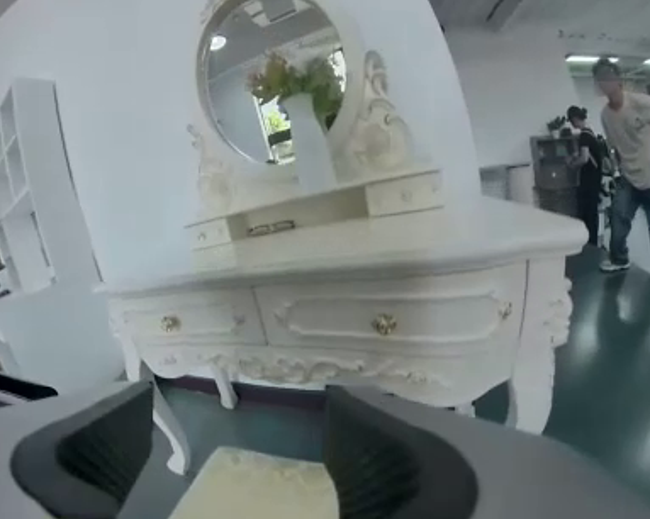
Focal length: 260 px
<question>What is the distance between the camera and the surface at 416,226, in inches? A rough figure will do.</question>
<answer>It's about 23 inches away.</answer>
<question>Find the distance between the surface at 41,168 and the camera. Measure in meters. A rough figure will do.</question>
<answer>Estimated at 0.71 meters.</answer>
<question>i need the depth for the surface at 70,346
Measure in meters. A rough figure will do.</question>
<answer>The camera is 0.82 meters from the surface at 70,346.</answer>
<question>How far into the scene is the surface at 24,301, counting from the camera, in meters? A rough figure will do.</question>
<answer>I'd say 0.61 meters.</answer>
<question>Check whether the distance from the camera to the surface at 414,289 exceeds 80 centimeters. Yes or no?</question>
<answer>No</answer>
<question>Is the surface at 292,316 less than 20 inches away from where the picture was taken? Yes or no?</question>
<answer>Yes</answer>
